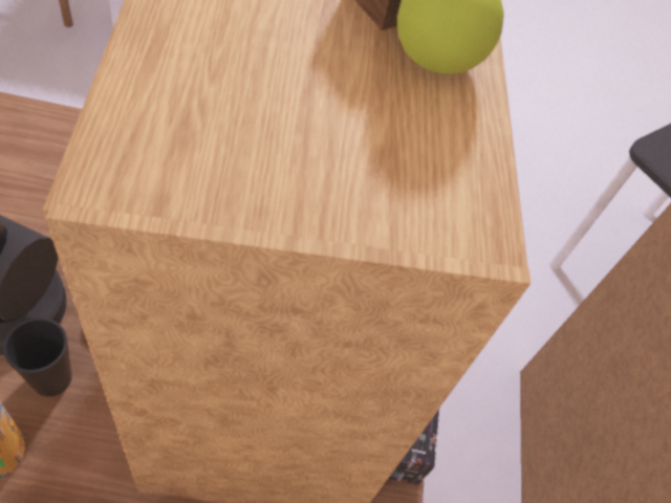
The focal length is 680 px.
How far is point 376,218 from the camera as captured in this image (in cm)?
38.7

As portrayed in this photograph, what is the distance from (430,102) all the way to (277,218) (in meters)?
0.14

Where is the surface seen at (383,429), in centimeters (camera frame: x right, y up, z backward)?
(4.0, -14.8, -57.2)

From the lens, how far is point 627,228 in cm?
196.5

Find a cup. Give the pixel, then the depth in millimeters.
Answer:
[39, 352], 839 millimeters

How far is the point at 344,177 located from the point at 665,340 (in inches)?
32.73

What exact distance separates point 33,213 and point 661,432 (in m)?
0.97

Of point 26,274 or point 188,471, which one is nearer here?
point 188,471

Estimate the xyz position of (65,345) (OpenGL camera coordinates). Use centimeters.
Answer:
(-31.1, -10.8, -78.1)

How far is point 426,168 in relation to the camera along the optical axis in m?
0.41

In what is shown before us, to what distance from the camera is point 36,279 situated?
81.2 cm

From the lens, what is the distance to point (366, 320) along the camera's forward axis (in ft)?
1.38

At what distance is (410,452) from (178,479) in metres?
0.26

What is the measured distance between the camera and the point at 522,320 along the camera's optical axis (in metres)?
1.74

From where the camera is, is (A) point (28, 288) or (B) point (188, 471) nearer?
(B) point (188, 471)

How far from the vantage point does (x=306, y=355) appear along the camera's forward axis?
468mm

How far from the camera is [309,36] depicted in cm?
46.7
